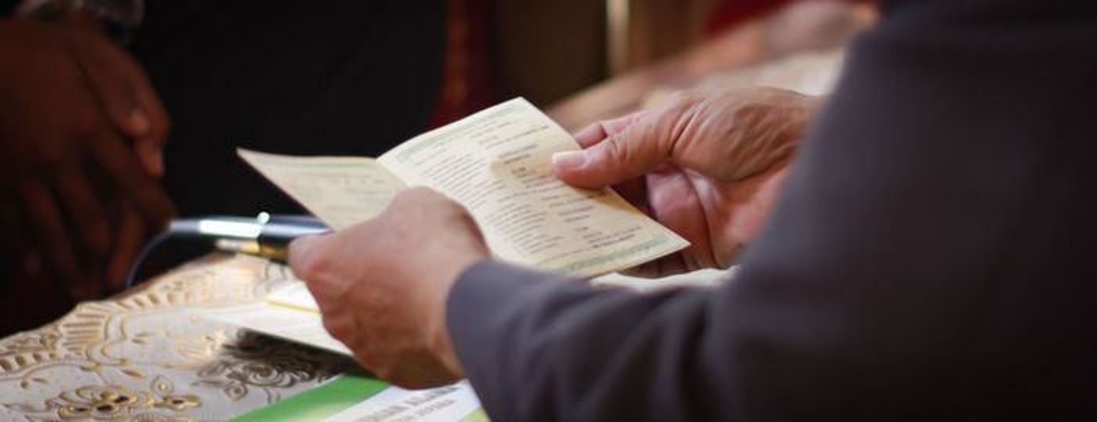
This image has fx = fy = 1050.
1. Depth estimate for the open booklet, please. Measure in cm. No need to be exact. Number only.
48
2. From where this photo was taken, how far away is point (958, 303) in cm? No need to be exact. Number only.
28
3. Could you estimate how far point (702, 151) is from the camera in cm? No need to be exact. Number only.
52
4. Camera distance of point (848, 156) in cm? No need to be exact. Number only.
29
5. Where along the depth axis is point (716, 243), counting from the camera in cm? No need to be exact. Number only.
56
